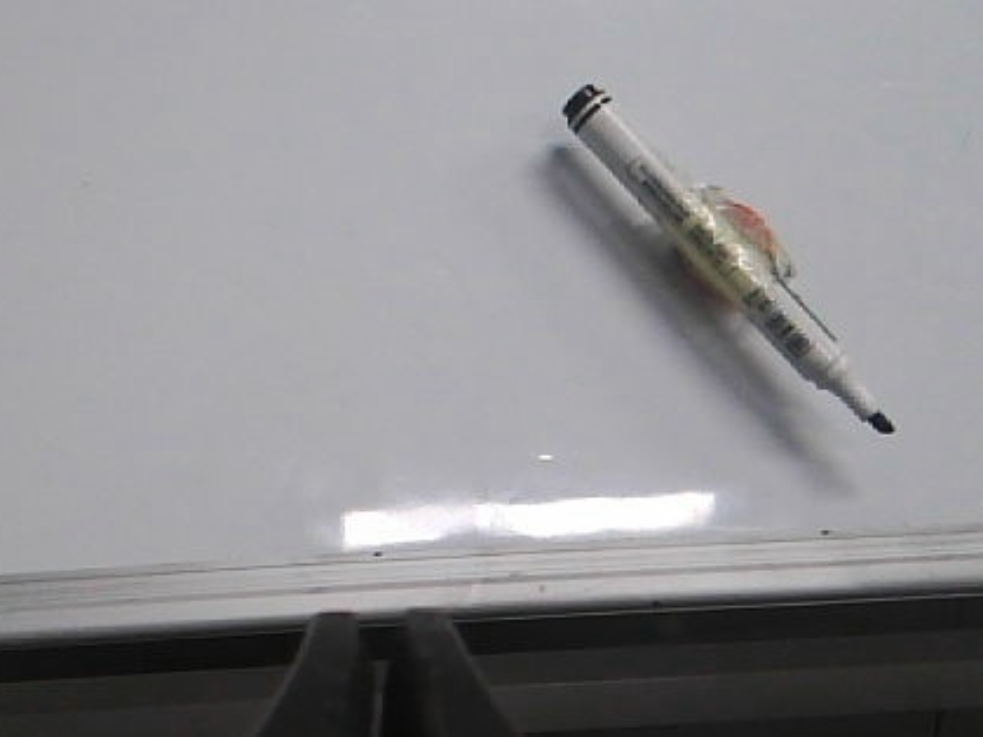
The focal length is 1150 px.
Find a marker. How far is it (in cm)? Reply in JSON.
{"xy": [723, 238], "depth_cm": 34.6}
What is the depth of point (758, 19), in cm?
38.9
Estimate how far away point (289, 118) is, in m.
0.366
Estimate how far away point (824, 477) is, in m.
0.356
